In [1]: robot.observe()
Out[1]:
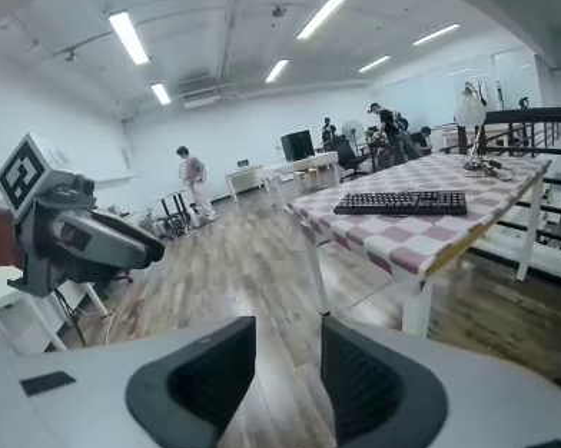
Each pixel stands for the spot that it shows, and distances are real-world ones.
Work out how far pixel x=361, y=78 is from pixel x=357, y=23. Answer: 2.98 metres
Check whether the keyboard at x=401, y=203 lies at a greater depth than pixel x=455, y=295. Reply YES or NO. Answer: NO
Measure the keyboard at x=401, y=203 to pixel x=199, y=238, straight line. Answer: 3.54 metres
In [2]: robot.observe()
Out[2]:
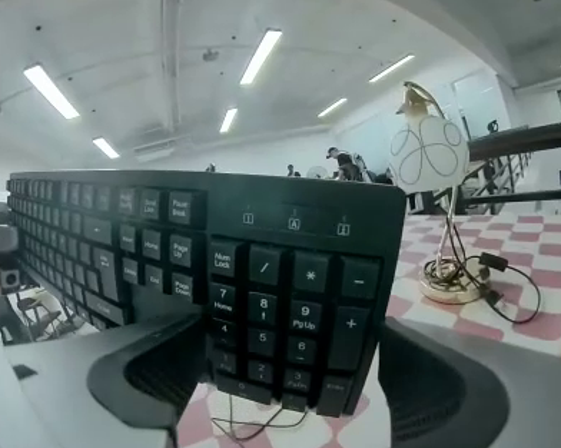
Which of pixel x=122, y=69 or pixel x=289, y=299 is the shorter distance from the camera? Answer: pixel x=289, y=299
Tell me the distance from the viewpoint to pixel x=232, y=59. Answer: 3.42 metres
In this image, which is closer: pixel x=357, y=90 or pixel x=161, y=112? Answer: pixel x=161, y=112
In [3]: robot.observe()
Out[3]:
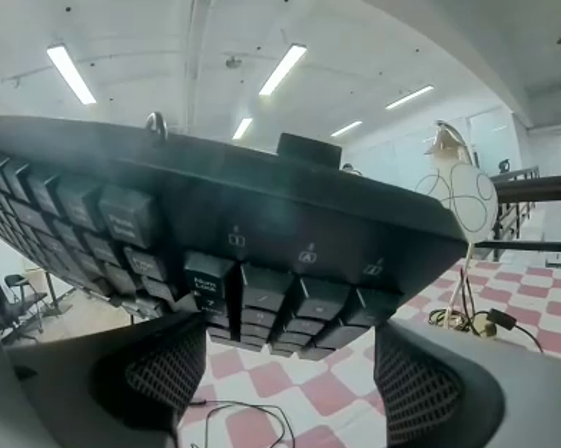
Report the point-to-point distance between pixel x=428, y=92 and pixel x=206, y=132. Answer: 5.96 metres
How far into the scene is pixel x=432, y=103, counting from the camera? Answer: 4.47 metres
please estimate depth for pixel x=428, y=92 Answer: 4.10 metres
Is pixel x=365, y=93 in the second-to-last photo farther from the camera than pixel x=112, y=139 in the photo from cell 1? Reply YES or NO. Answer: YES
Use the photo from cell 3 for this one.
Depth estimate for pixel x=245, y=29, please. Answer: 2.52 metres
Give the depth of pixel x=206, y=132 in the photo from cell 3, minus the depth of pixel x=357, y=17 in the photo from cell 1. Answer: 2.30 metres
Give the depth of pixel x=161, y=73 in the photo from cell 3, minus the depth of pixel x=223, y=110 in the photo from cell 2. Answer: -2.45 metres
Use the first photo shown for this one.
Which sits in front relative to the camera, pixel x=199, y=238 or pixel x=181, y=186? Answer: pixel x=199, y=238
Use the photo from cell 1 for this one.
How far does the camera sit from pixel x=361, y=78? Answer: 6.37 metres
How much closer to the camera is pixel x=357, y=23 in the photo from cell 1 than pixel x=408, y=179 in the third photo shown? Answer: 1.63 metres
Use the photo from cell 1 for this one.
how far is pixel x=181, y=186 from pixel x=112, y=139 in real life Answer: 2.24 metres
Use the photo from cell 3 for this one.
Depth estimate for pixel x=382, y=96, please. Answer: 4.65 metres
